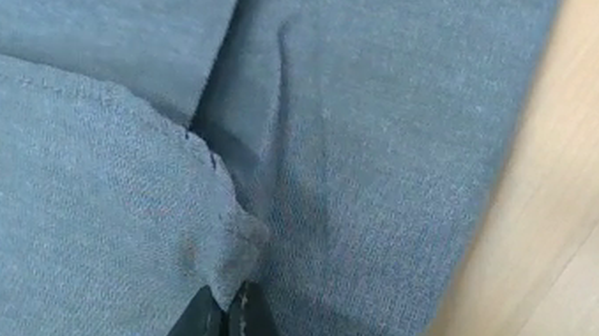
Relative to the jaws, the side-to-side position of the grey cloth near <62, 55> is 4.4 cm to the left.
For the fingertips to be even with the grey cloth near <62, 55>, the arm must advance 6.3 cm.
